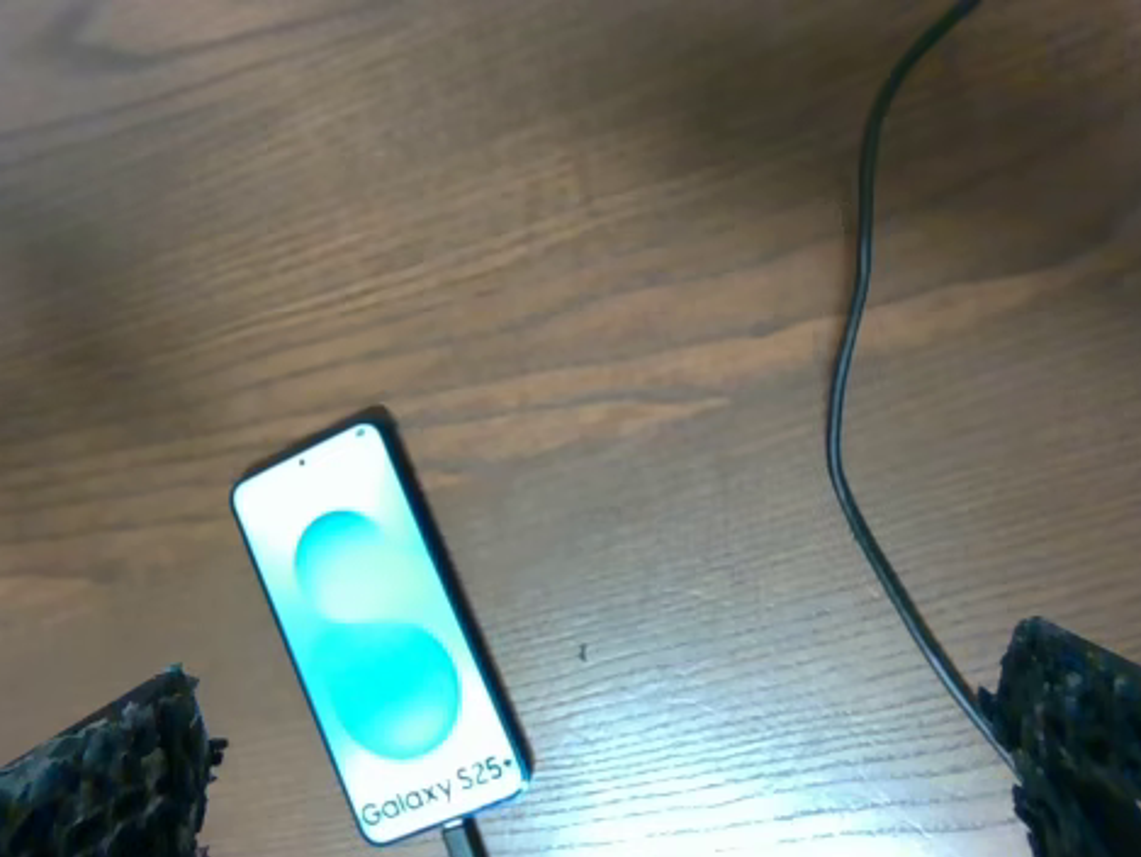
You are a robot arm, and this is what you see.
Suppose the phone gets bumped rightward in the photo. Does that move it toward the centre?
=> Yes.
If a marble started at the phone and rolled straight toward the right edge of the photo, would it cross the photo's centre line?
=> Yes.
